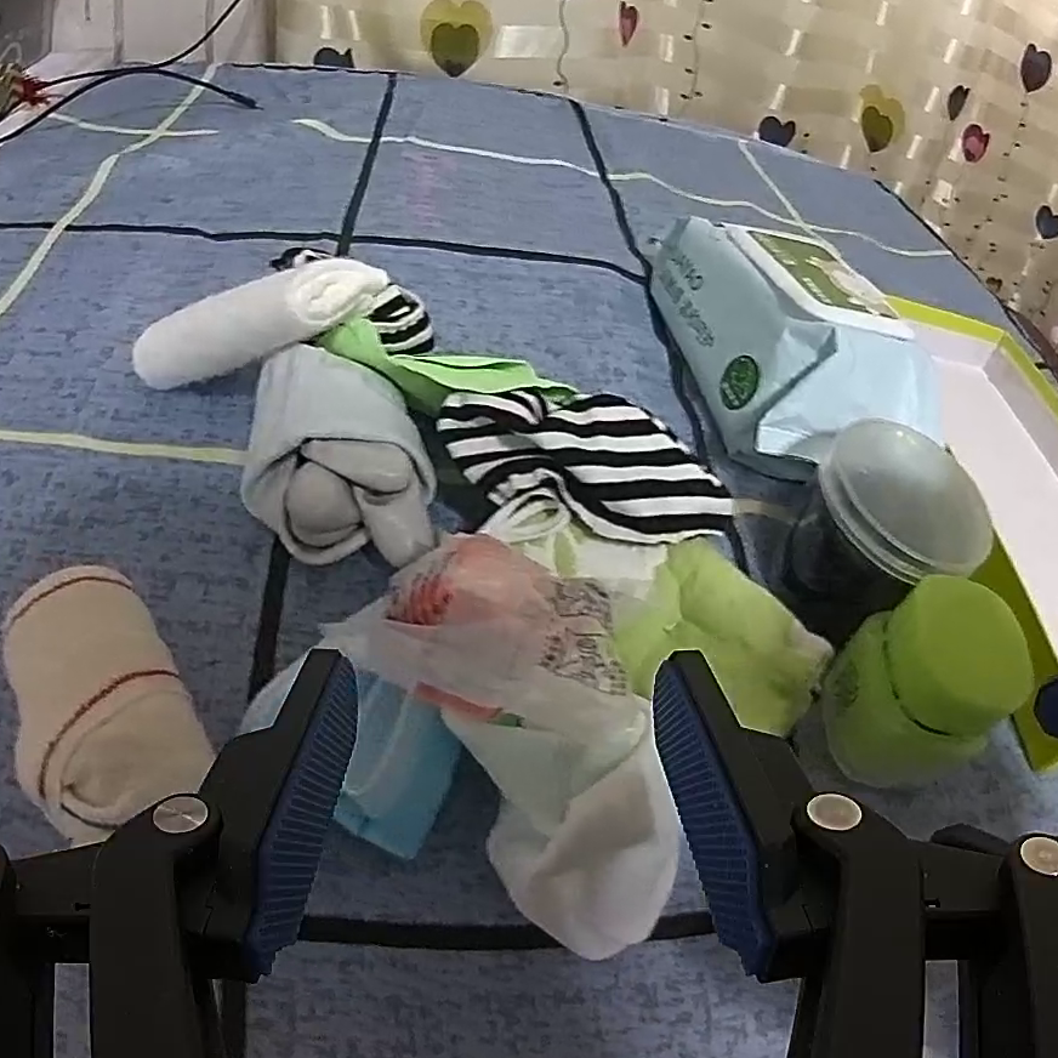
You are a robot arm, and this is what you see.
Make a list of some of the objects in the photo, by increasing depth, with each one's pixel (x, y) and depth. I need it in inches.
- beige rolled cloth: [109, 728]; 5.6 in
- clear plastic bag: [518, 658]; 6.4 in
- green plastic jar: [920, 689]; 7.2 in
- light green cloth: [762, 658]; 8.0 in
- black white striped cloth: [608, 461]; 8.4 in
- gray folded sock: [337, 465]; 8.7 in
- clear jar with lid: [889, 508]; 8.8 in
- white rolled cloth: [211, 336]; 9.7 in
- light green cloth: [425, 381]; 9.8 in
- wet wipes package: [785, 345]; 11.2 in
- black white striped cloth: [399, 318]; 11.8 in

